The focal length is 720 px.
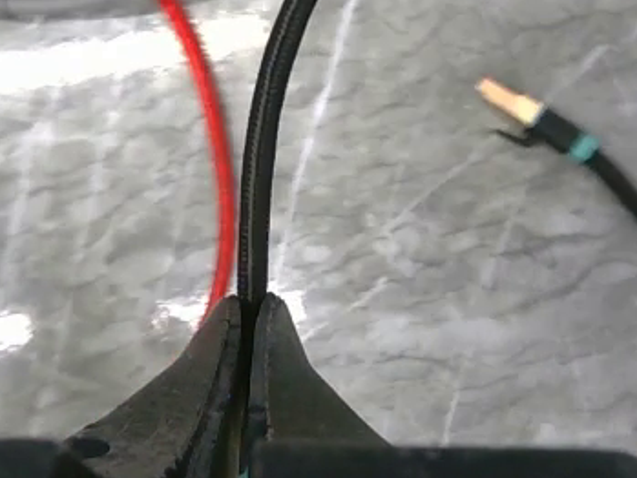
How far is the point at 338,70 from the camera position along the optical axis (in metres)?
0.249

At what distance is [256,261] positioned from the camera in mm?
140

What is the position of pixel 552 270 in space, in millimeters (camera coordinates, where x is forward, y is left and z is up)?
(254, -81, -11)

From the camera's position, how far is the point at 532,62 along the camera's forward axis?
0.241 meters

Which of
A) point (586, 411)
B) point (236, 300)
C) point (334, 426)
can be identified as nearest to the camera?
point (334, 426)

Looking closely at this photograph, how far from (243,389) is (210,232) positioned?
16.3cm

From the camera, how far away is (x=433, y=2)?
24.1 cm

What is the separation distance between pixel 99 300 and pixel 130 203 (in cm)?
4.1

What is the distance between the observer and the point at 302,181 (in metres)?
0.258

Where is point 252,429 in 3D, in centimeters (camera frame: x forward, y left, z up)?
(8.4, 0.8, -2.2)

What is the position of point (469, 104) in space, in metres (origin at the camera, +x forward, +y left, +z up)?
(0.246, -0.051, 0.046)

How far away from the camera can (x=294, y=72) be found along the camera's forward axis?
0.821 feet

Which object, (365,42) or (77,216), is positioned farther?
(77,216)

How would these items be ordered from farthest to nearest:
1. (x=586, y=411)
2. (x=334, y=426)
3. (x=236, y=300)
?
(x=586, y=411), (x=236, y=300), (x=334, y=426)

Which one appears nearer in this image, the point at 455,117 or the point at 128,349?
the point at 455,117

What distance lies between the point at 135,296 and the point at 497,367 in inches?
5.40

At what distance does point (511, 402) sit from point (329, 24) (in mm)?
150

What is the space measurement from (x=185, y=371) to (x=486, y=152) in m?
0.172

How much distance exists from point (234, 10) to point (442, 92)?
3.05 inches

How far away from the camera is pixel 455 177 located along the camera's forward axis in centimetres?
25.1

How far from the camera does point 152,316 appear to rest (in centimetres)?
27.5

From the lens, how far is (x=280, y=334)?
0.122m

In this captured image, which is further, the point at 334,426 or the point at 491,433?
the point at 491,433
